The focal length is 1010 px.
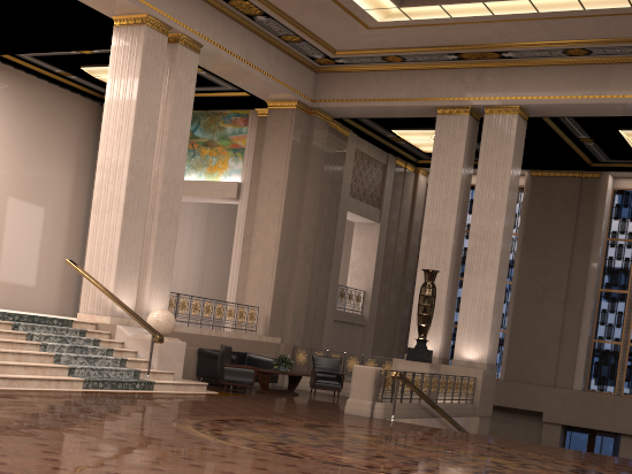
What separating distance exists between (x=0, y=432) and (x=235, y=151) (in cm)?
1654

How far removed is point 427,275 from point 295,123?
196 inches

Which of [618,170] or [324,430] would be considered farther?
[618,170]

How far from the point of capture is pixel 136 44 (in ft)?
58.6

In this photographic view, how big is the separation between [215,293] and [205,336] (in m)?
11.1

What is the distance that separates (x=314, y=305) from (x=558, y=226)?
736 centimetres

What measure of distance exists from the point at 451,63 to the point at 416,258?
8.76 m

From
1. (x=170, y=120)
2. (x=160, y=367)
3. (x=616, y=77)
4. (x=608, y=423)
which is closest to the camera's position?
(x=160, y=367)

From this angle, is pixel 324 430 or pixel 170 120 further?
pixel 170 120

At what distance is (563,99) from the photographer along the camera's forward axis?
825 inches

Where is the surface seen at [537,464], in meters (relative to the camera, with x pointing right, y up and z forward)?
(2.57, -2.65, 11.92)

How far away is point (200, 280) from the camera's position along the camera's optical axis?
30231 mm

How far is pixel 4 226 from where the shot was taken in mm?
22698

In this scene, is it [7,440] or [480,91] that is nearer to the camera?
[7,440]

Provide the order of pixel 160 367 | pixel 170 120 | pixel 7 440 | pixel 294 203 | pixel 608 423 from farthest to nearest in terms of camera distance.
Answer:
pixel 608 423 > pixel 294 203 > pixel 170 120 > pixel 160 367 > pixel 7 440

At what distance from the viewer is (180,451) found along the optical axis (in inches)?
338

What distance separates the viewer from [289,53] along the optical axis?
22296 mm

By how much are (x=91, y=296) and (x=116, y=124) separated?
303cm

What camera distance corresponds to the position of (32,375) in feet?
44.7

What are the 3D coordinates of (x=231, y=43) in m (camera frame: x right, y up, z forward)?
(-1.66, 3.75, 20.20)

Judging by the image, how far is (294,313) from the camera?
23148mm

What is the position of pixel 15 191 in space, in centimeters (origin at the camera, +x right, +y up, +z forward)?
(-689, 106, 2300)

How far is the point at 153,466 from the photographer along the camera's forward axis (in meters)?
7.45
